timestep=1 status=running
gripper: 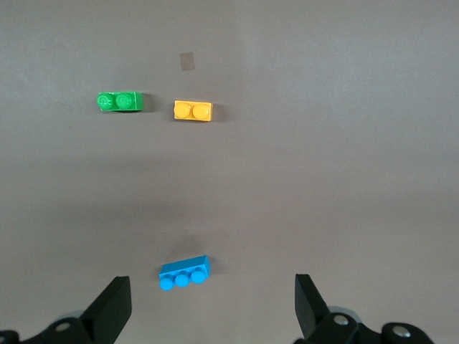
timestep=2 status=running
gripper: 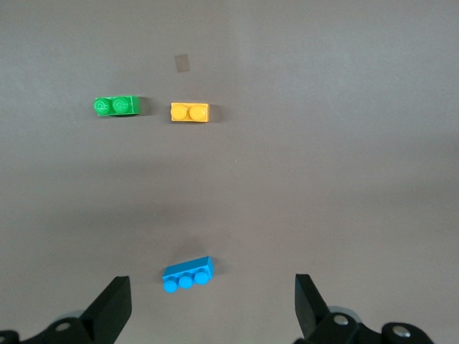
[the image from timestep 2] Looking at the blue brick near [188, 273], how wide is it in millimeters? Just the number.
52
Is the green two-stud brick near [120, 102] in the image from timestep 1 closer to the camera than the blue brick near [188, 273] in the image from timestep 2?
yes
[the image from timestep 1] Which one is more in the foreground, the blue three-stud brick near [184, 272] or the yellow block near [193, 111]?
yellow block
